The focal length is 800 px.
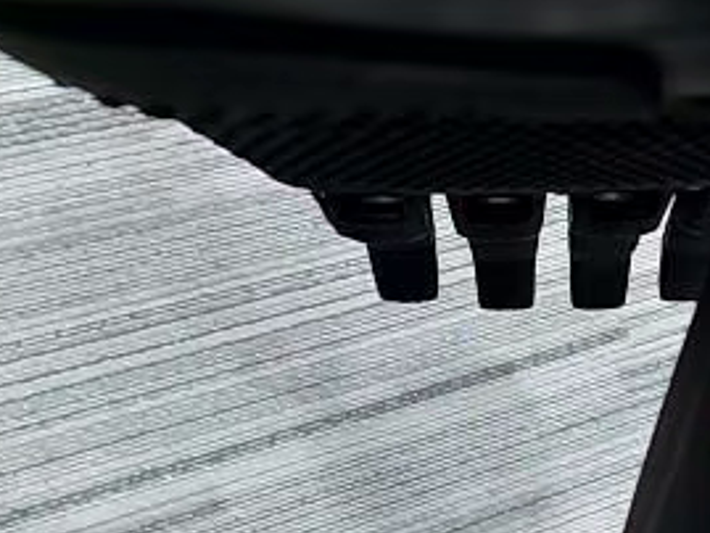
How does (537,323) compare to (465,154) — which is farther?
(537,323)

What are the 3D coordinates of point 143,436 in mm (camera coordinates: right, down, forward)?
(-151, 127, 625)

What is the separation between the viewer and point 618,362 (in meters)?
0.617

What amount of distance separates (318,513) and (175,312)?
18.5 centimetres

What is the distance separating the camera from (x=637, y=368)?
24.22 inches

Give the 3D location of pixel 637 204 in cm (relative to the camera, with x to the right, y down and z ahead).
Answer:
(4.2, -1.0, 11.7)

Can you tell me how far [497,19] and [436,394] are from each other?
1.890 feet

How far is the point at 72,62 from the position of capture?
6.8 cm

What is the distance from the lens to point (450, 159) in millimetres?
78

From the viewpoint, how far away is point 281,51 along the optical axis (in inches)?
2.34

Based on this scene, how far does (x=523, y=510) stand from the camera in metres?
0.583

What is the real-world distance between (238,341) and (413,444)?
0.152 m

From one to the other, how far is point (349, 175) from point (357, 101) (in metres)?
0.023

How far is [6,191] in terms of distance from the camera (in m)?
0.689

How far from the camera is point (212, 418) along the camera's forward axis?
624 mm

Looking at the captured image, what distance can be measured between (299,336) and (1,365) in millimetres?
208

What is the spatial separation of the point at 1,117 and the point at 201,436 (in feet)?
0.940

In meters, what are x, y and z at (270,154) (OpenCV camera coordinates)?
(-0.008, -0.011, 0.089)

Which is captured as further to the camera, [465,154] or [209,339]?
[209,339]

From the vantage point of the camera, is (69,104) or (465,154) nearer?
(465,154)

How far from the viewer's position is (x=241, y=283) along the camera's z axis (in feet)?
2.138
